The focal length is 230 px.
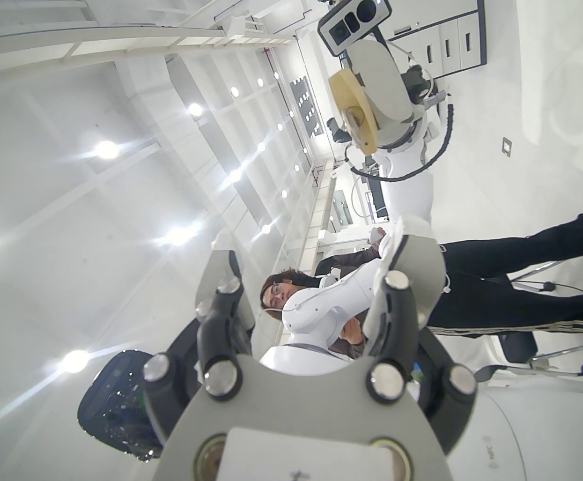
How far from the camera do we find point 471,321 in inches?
34.92

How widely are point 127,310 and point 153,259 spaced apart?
790 millimetres

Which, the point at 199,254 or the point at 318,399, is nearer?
the point at 318,399

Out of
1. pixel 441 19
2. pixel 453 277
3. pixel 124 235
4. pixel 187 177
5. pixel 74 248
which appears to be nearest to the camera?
pixel 453 277

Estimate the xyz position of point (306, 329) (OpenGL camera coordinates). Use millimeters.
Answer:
(38, -206, -532)

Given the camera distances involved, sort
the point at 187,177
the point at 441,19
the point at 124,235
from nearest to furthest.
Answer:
the point at 441,19
the point at 124,235
the point at 187,177

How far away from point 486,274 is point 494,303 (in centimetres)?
18.8

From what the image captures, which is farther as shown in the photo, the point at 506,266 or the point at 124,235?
the point at 124,235

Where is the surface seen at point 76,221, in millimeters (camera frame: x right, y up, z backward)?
(-2690, 229, -2696)

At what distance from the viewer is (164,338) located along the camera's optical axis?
11.585 ft

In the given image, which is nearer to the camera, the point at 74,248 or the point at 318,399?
the point at 318,399

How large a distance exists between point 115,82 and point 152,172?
143.3 cm

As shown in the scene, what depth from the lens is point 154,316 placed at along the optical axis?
3.43m

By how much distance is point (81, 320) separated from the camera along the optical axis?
2.63m

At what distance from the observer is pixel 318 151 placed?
8.34 metres

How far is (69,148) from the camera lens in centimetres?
261.7

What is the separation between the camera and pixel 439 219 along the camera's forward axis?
3776mm

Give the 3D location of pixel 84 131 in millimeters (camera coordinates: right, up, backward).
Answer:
(-2778, 1444, -2777)

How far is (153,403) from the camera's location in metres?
0.07

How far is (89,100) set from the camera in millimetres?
2847

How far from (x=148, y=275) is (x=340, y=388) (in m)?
3.99

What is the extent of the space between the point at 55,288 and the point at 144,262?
1.09 metres

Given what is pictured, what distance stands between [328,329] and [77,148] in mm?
3835
